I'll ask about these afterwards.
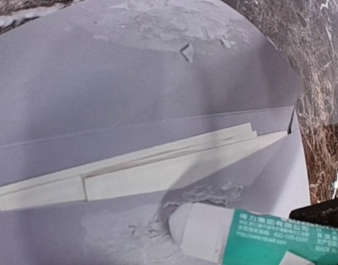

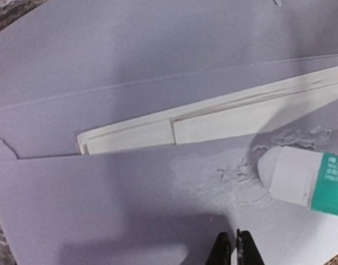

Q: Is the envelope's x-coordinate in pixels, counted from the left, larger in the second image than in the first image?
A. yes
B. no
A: A
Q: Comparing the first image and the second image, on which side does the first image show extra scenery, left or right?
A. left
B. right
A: B
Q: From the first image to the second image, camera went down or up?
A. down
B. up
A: A
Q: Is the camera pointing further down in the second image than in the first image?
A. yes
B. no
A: A
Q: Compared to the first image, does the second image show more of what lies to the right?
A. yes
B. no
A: B
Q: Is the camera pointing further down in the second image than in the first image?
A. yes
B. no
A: A
